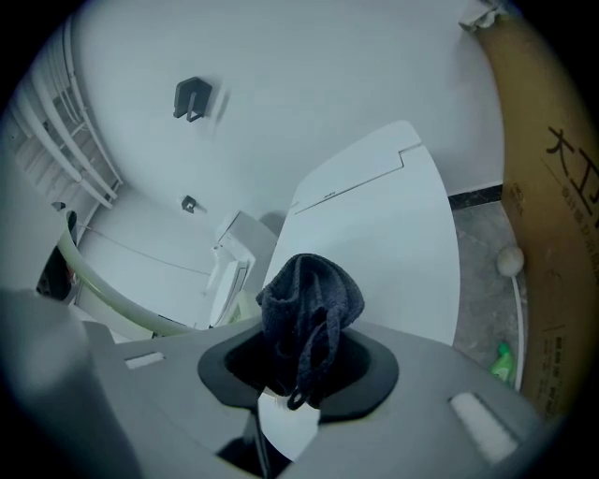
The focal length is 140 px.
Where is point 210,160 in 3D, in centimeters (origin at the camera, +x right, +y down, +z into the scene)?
(-53.4, -49.7, 68.5)

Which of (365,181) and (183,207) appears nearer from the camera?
(365,181)

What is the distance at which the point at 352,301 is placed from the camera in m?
0.086

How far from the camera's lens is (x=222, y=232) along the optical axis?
81.1 cm

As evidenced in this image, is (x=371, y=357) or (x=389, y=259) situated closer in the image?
(x=371, y=357)

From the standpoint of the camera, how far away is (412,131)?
0.191 metres

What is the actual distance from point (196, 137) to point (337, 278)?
94.5 centimetres

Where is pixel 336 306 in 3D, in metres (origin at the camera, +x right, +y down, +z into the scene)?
(0.022, 0.038, 0.079)

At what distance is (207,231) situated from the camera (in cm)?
199.2

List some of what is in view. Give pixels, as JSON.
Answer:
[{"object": "handle", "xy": [98, 288]}]

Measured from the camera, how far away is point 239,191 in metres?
0.891

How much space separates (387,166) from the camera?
8.47 inches

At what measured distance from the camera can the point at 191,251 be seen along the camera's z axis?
1.999 m

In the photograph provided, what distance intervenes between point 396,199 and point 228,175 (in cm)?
90.4

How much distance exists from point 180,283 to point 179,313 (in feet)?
1.653

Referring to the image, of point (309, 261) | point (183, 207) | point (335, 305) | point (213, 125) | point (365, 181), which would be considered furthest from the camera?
point (183, 207)

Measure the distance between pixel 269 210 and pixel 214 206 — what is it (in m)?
0.611

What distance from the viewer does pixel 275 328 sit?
0.240 feet
